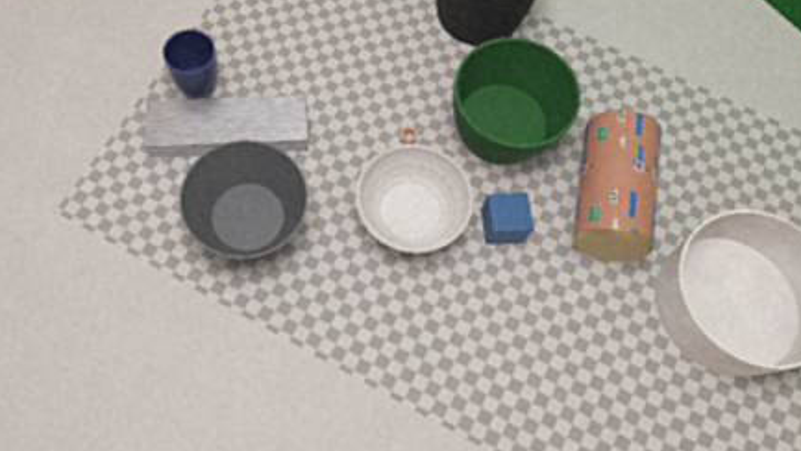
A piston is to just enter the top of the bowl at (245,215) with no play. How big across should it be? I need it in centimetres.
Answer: 10.5
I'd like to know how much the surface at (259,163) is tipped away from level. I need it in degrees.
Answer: 64
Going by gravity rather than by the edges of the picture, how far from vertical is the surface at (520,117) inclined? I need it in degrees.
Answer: 90
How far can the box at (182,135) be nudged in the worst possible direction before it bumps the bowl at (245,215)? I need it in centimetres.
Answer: 2.2
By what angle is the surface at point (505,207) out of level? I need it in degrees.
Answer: 0
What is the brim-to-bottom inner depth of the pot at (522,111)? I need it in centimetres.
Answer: 5.8
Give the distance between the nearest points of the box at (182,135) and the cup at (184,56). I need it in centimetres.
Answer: 0.6
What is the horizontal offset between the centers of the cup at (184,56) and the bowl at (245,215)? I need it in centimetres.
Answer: 15.0
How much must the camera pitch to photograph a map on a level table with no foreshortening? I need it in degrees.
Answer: 22
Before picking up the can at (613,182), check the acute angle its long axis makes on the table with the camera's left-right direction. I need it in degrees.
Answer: 79
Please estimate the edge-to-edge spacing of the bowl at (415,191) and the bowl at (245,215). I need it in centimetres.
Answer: 4.3
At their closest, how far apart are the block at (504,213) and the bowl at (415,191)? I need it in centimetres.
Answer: 1.4
